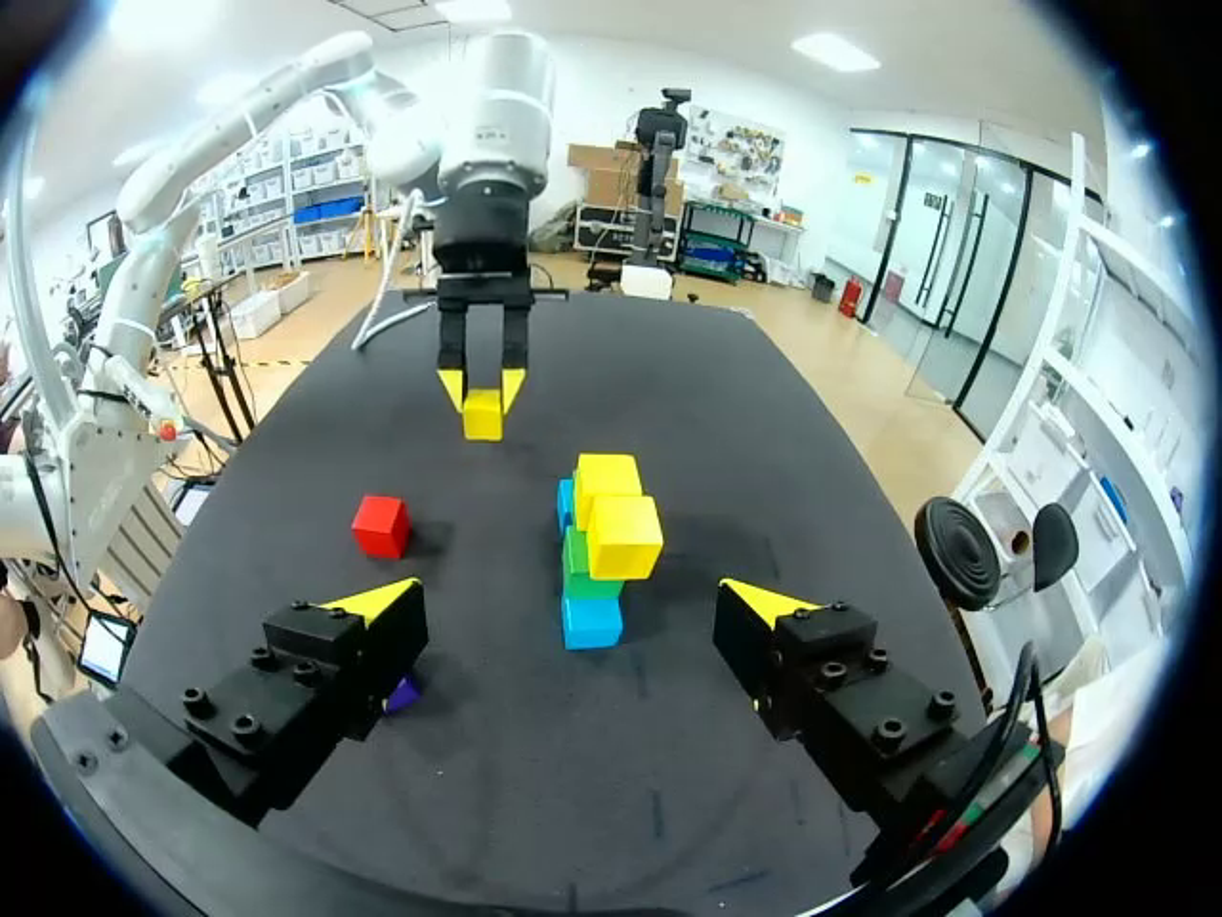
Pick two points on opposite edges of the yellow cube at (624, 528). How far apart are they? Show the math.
True size ≈ 3.9 cm
Opposite edges: (624, 497), (624, 579)
Size in the image = 579 − 497 = 82 px
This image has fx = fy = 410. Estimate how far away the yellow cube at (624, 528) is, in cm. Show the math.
Depth = focal length × true size ÷ size in the image = 410 × 3.9 ÷ 82 = 19.5 cm
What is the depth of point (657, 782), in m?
0.154
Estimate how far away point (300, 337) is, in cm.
211.4
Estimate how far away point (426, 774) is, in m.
0.144
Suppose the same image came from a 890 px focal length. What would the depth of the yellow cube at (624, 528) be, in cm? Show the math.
Depth = focal length × true size ÷ size in the image = 890 × 3.9 ÷ 82 = 42.3 cm
